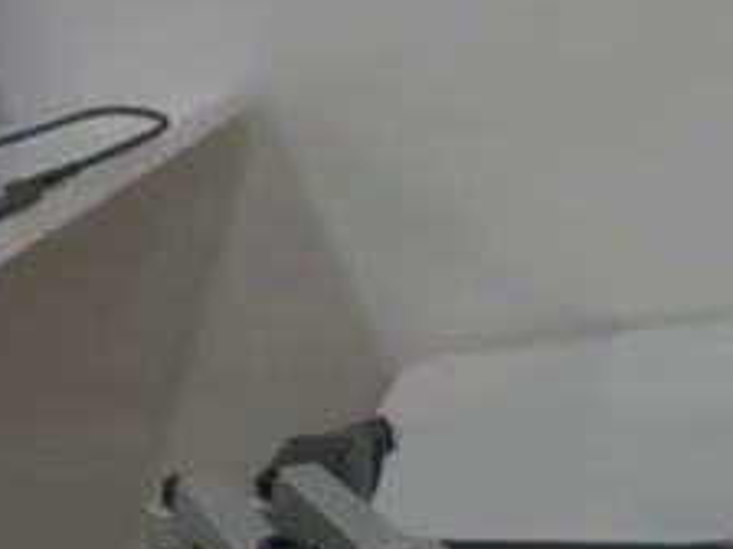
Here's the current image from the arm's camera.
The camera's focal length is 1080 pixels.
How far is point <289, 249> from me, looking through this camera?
Looks like 75.8 cm.
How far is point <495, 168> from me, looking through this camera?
Looks like 68.8 cm.
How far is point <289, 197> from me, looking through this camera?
Looks like 74.5 cm.
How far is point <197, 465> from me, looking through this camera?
Looks like 84.6 cm.
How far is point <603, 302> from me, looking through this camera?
Looks like 68.8 cm.
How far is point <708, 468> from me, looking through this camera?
Looks like 51.5 cm.
